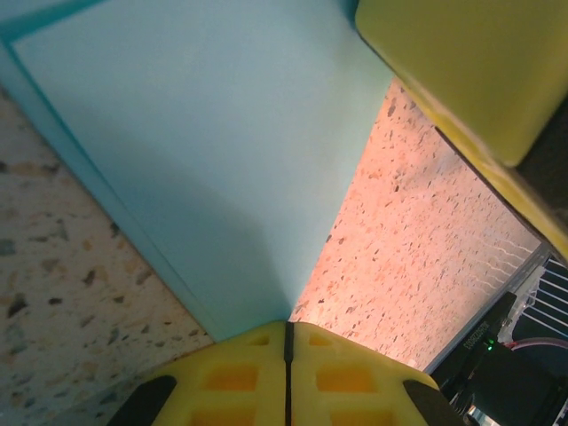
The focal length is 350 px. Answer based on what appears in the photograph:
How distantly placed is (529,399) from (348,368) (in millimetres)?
308

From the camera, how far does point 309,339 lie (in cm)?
7.9

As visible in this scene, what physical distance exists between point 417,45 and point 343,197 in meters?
0.044

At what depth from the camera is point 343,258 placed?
0.331 ft

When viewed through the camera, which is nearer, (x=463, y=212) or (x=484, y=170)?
(x=484, y=170)

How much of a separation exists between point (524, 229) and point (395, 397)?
0.985 ft

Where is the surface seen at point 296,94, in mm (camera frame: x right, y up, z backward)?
(2, 22, -64)

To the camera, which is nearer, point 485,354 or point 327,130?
point 327,130

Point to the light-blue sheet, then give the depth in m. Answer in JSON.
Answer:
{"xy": [205, 150], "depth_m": 0.056}

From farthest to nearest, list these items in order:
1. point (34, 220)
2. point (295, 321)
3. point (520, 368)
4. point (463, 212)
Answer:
point (520, 368), point (463, 212), point (295, 321), point (34, 220)

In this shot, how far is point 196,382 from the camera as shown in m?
0.062

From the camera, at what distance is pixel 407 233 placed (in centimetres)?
12.5

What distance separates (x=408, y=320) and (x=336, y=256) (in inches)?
3.81

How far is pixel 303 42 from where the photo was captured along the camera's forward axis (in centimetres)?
6.0

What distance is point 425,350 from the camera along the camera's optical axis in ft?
0.737

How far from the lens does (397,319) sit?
0.157 metres

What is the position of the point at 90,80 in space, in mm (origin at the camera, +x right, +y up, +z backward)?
(-23, 16, -42)

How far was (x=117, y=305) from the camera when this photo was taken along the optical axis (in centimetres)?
5.6
